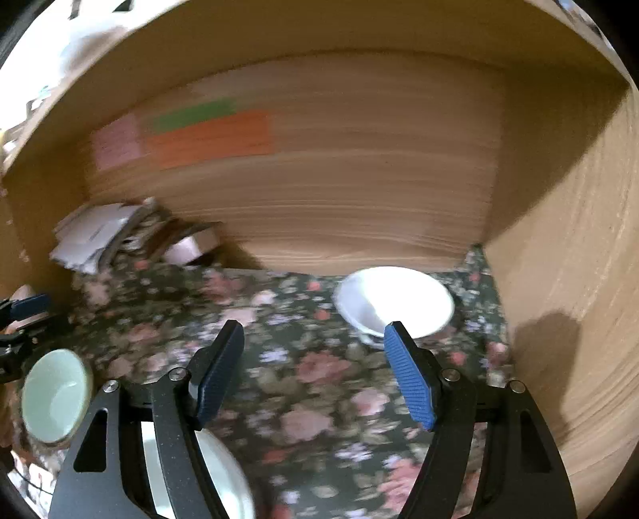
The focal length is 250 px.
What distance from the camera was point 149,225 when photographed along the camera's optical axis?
338mm

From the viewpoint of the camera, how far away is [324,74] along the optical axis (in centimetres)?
23.2

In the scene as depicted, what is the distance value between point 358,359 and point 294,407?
92 mm

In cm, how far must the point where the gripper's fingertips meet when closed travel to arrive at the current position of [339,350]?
17.0

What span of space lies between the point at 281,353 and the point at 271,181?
0.230 metres

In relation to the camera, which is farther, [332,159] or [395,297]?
[395,297]

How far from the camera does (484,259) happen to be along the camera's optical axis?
0.969 feet

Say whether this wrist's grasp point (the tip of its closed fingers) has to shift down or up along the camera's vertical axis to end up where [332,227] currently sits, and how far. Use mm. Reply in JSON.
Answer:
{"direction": "up", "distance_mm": 91}

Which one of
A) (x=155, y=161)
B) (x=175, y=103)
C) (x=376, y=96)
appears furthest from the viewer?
(x=155, y=161)

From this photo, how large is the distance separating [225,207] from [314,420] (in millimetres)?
321

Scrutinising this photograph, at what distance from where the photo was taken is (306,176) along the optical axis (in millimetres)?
319

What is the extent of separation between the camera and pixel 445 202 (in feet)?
0.993

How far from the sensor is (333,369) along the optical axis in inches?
10.33

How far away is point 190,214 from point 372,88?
0.339 m

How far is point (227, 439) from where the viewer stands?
7.53 inches

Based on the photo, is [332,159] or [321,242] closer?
[332,159]

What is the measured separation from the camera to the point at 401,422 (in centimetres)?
19.8

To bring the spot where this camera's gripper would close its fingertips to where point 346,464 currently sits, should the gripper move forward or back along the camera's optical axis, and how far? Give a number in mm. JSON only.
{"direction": "forward", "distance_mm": 37}

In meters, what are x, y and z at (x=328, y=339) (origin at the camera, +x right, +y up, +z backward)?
(0.019, -0.093, -0.299)

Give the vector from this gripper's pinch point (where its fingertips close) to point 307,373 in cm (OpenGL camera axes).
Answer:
(-0.7, -8.7, -13.2)

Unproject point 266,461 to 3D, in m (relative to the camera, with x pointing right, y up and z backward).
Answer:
(-0.043, -0.182, -0.172)

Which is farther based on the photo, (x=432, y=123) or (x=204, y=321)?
(x=204, y=321)

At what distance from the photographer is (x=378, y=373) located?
9.83 inches

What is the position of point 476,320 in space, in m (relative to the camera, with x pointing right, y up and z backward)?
(0.239, -0.082, -0.297)

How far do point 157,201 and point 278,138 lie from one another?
25.3 cm

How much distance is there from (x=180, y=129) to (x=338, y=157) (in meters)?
0.241

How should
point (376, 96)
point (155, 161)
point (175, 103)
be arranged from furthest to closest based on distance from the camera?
point (155, 161)
point (175, 103)
point (376, 96)
